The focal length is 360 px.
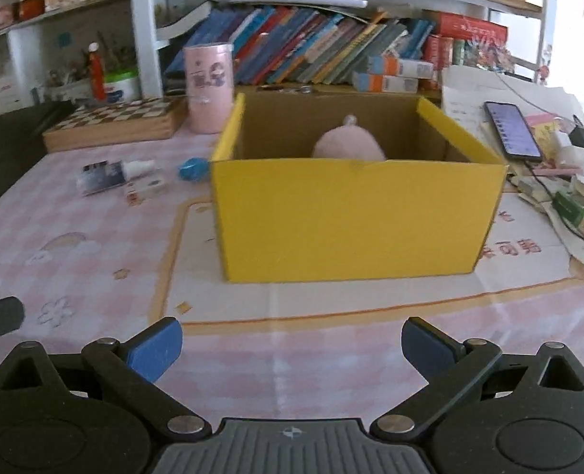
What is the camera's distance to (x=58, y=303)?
0.285 m

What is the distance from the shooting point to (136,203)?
0.428 m

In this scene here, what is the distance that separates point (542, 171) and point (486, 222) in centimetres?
31.3

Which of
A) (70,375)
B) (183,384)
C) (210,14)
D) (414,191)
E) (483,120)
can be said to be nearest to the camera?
(70,375)

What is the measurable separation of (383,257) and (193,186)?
0.277 metres

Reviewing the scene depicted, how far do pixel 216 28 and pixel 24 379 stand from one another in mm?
821

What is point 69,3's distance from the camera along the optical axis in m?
0.531

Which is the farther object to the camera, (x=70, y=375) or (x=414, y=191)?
(x=414, y=191)

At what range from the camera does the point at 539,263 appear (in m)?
0.333

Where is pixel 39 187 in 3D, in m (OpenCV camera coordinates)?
(-0.417, -0.082, 0.481)

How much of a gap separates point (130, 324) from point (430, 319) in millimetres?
254

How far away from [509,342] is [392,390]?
0.390ft

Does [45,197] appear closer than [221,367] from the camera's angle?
No

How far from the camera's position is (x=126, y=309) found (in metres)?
0.287

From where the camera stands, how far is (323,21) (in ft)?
2.305

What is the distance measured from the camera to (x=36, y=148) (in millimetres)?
573

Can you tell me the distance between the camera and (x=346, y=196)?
264mm

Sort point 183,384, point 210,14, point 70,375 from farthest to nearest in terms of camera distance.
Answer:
point 210,14 → point 183,384 → point 70,375

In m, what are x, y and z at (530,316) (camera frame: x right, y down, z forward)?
(0.225, 0.075, 0.277)

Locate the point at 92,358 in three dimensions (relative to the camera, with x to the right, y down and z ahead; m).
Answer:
(-0.051, 0.031, 0.077)

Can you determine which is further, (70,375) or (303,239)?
(303,239)

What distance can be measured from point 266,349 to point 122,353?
7.21 inches

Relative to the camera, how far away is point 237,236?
28.4 centimetres
